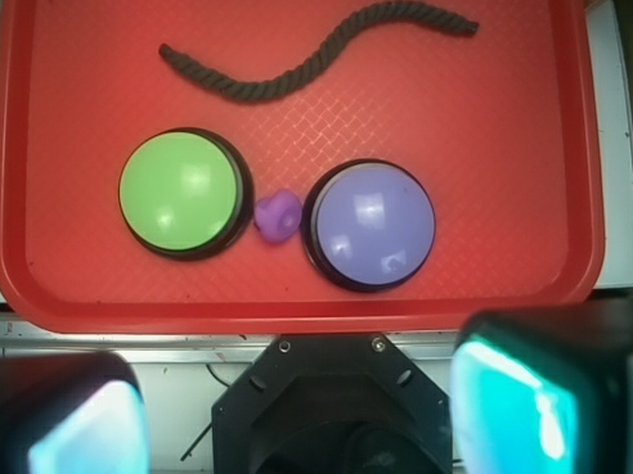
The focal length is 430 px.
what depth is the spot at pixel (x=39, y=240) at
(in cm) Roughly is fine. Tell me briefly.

28 cm or so.

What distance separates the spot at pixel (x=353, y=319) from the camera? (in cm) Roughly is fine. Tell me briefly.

Roughly 28 cm.

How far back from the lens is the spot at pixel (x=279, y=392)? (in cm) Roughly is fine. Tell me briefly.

About 27 cm.

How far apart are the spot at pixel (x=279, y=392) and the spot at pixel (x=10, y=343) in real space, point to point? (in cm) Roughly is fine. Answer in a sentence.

I'd say 19 cm.

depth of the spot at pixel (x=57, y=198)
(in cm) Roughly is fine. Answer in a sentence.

I'd say 28 cm.

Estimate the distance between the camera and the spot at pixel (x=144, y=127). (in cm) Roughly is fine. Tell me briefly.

Roughly 28 cm.

